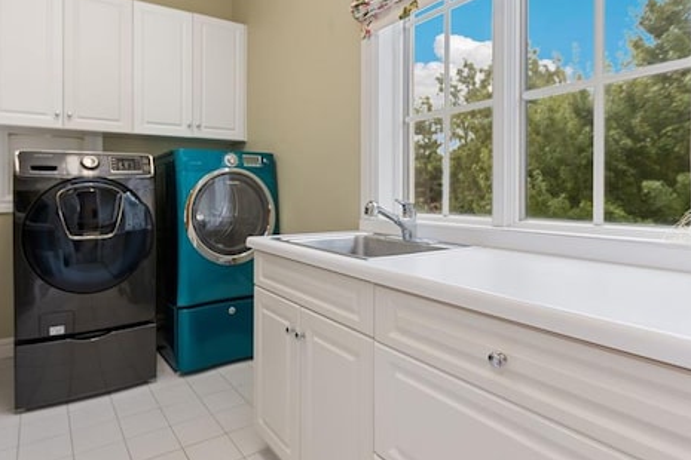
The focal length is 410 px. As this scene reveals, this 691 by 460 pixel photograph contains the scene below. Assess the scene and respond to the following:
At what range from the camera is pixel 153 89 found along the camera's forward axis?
2.54m

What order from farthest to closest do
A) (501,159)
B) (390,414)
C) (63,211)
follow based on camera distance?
1. (63,211)
2. (501,159)
3. (390,414)

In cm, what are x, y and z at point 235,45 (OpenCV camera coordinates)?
(-81, -136, 286)

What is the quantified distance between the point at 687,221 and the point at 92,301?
7.76 ft

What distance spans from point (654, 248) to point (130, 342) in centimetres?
225

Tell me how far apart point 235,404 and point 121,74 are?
2075mm

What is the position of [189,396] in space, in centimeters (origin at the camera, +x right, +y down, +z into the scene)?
(-82, 86, 215)

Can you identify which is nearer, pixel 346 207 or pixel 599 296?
pixel 599 296

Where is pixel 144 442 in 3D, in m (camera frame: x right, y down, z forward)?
(-0.86, 0.90, 1.75)

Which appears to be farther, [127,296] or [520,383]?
[127,296]

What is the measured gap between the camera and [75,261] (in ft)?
6.39

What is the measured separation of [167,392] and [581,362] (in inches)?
81.9

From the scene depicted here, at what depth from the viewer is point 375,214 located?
165 centimetres

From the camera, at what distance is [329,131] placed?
7.16 ft

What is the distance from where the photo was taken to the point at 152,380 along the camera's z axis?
7.51 ft

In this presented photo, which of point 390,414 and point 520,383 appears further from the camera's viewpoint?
point 390,414

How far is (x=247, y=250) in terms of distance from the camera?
2529 millimetres

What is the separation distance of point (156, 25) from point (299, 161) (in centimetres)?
134

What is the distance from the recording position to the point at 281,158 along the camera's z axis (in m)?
2.59

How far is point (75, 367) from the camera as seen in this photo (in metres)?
2.01

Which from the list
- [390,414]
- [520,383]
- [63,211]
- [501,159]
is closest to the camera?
[520,383]

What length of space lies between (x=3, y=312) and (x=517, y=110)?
3102 mm

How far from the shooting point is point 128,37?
2.42 meters
